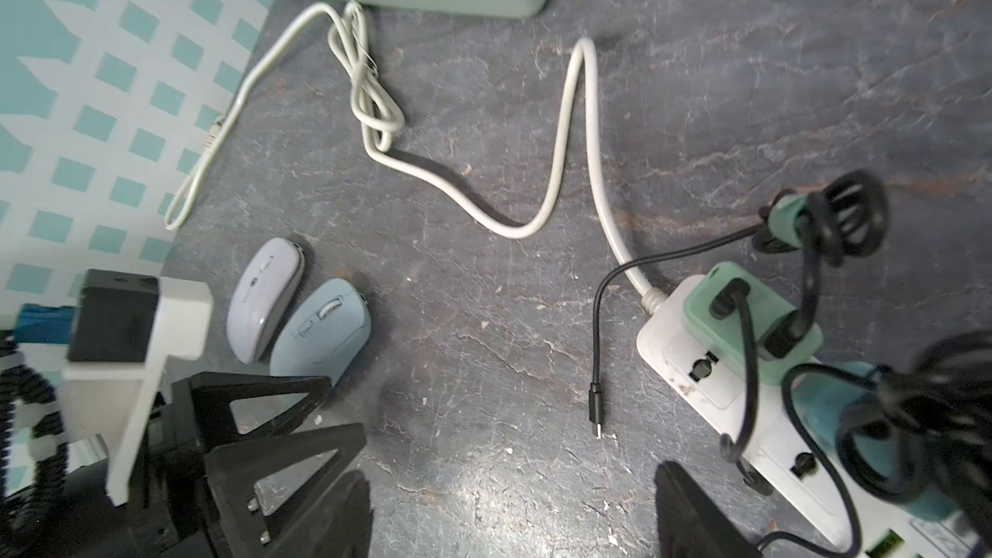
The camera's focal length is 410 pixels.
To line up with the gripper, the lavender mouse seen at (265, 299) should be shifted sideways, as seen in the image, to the right.
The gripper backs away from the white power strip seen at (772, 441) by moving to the left.
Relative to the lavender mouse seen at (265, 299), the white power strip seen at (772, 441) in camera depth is closer.
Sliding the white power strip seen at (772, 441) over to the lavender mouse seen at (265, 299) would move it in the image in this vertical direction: up.
